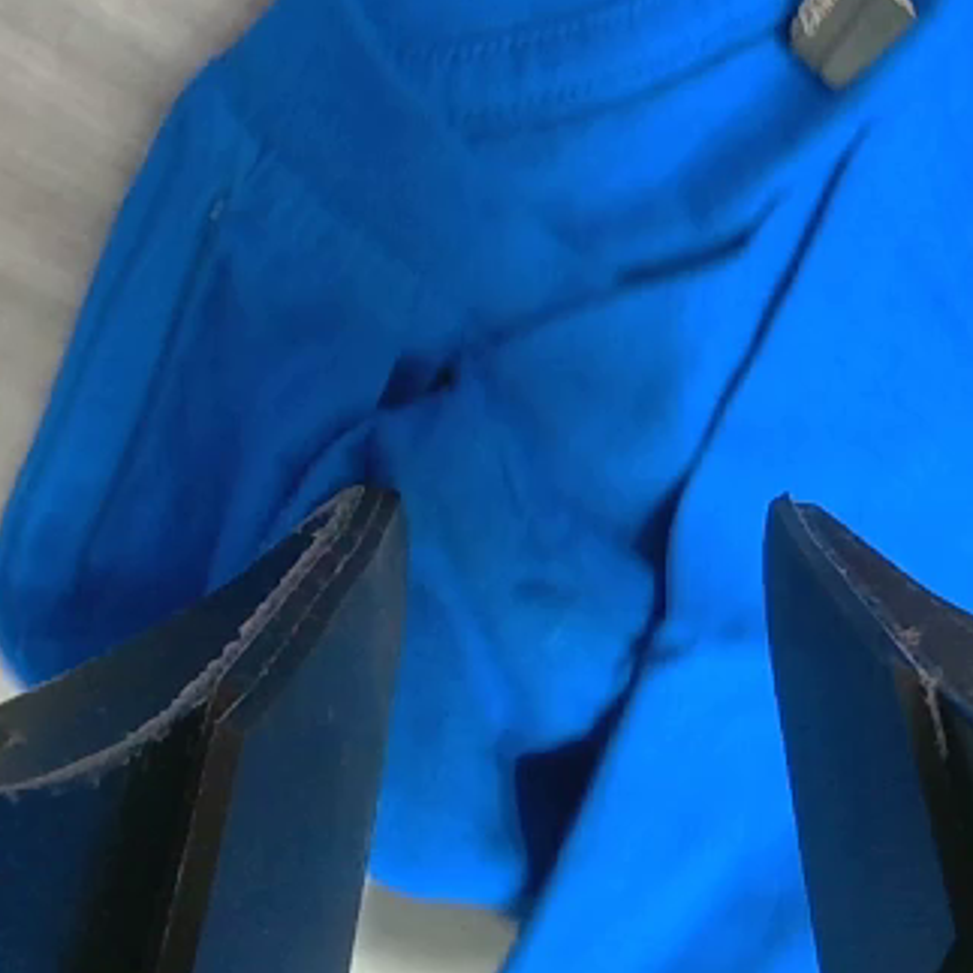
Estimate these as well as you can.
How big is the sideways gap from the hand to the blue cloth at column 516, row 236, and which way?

Left by 8 mm.

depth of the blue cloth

148 mm.

